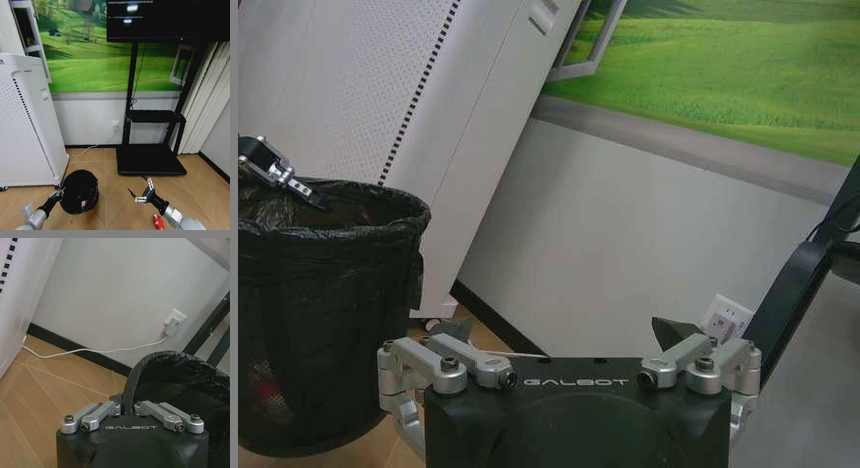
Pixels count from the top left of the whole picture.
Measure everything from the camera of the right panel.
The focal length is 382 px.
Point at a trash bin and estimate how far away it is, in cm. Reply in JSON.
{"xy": [325, 303], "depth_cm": 34.2}
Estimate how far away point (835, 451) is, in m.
0.691
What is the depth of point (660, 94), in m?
1.030
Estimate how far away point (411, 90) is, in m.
0.758
